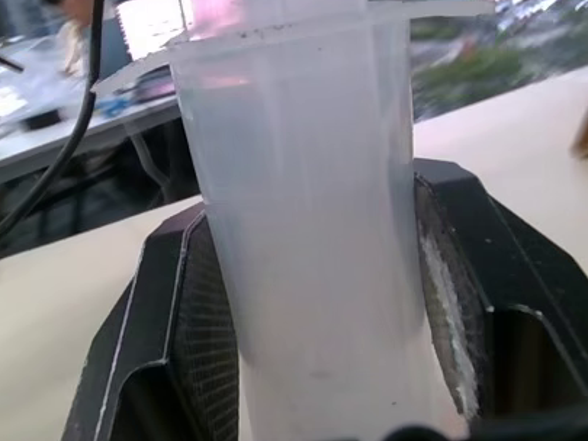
Q1. Camera-to-spot at pixel column 443, row 169 range?
A1. From the viewpoint of this photo, the spot at pixel column 443, row 169 is 88mm away.

Q2. Compute the depth of the spot at pixel column 347, row 12 in camera coordinates.
A2. The depth of the spot at pixel column 347, row 12 is 77mm.

Q3. What distance separates the spot at pixel column 352, row 228 from the camera?
A3. Along the camera's viewing axis, the spot at pixel column 352, row 228 is 82mm out.

Q4. Kindly provide the distance between the spot at pixel column 173, row 330 and the spot at pixel column 359, row 177.
A4. A straight line from the spot at pixel column 173, row 330 to the spot at pixel column 359, row 177 would be 33mm long.

